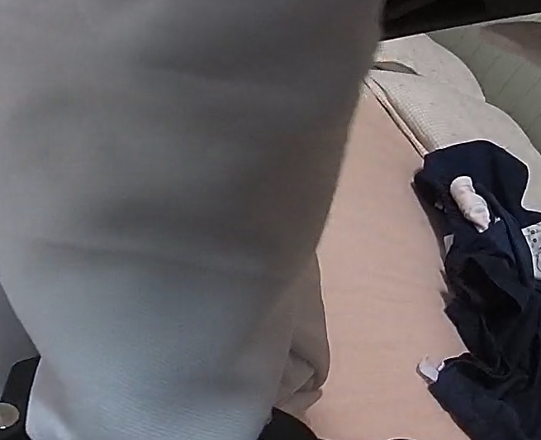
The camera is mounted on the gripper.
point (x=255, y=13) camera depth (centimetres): 5.6
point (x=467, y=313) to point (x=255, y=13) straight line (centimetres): 35.4
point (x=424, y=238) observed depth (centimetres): 46.8
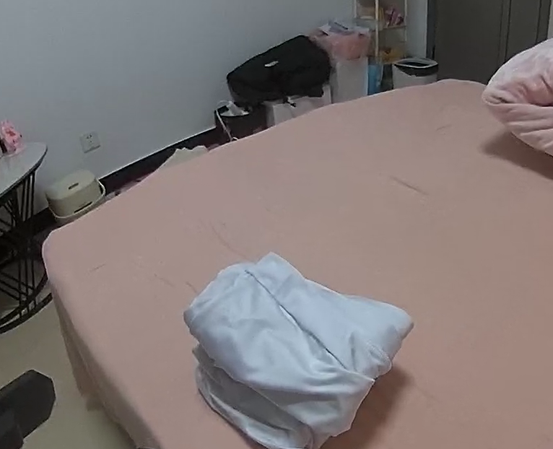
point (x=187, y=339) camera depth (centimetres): 57.4
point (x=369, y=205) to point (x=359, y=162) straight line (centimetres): 17.4
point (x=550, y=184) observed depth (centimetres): 82.5
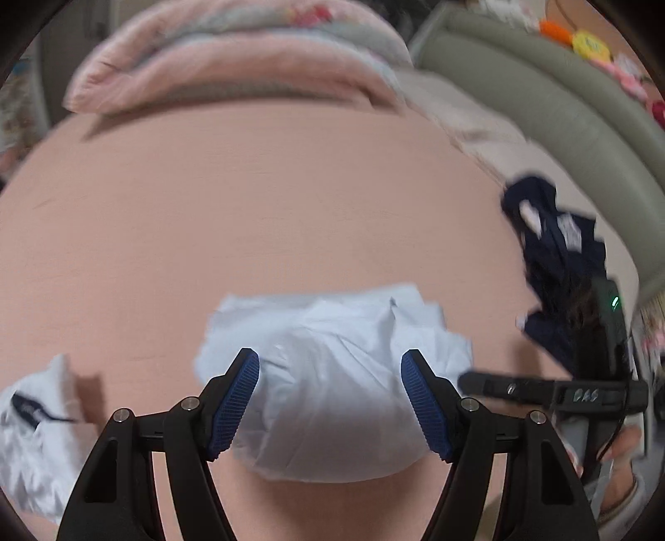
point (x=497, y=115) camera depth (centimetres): 67.5
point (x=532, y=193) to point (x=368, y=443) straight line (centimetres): 59.8
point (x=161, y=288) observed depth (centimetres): 23.2
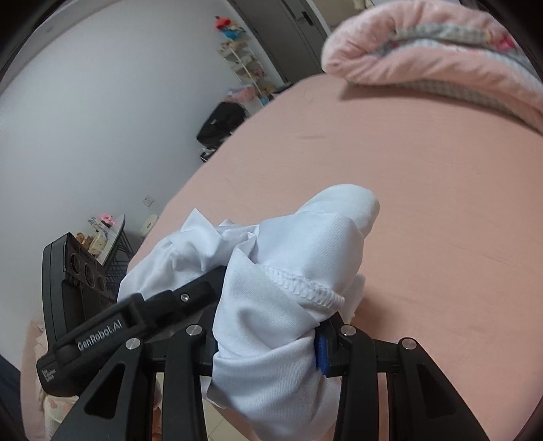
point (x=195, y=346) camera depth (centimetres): 7.5
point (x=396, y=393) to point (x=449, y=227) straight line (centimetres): 26.9
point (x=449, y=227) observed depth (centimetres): 21.6
